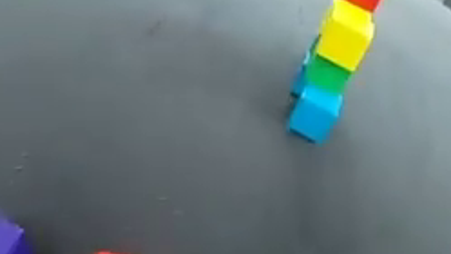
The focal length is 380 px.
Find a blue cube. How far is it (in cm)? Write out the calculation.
Location: (316, 109)
Opposite edges: (304, 137), (326, 91)
Apparent span = sqrt((326 - 304)^2 + (137 - 91)^2) = 51 px
Actual span: about 3.8 cm
Distance from the camera = focal length * actual span / apparent span = 380 * 3.8 / 51 = 28.3 cm
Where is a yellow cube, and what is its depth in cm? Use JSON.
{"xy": [348, 28], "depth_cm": 22.6}
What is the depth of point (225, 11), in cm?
37.8
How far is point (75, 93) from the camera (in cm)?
25.7
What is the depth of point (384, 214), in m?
0.25
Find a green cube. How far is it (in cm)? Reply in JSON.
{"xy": [325, 73], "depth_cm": 26.1}
